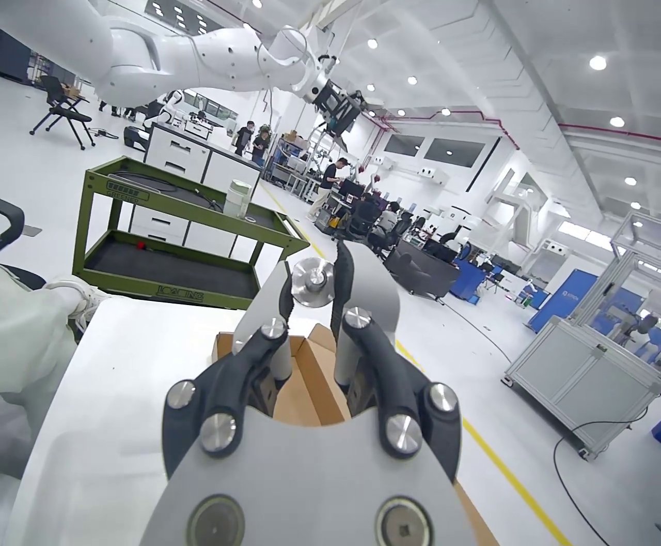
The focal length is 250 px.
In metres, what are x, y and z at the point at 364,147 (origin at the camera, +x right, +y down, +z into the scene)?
(1.357, -3.761, 8.006)

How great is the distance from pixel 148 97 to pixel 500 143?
28.304 feet

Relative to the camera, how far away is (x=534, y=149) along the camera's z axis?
5.379 metres

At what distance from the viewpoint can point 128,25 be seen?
0.342 meters

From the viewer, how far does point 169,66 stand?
1.320 ft

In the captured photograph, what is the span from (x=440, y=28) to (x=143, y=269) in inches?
208.62

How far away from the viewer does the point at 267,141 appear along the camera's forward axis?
240.22 inches

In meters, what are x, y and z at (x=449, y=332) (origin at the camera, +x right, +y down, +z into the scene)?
(1.592, 0.862, 3.060)

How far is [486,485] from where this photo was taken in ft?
4.042

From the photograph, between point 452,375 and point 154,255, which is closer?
point 154,255

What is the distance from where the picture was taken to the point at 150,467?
0.329 metres

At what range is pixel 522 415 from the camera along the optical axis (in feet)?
6.689

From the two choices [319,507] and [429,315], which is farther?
[429,315]

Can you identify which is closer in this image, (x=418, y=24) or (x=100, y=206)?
(x=100, y=206)

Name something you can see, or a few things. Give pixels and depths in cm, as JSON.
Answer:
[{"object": "green cart", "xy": [170, 233], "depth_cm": 179.1}]

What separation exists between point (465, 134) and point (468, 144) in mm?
314

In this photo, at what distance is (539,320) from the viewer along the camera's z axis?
5026mm

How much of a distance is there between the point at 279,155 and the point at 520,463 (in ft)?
21.889
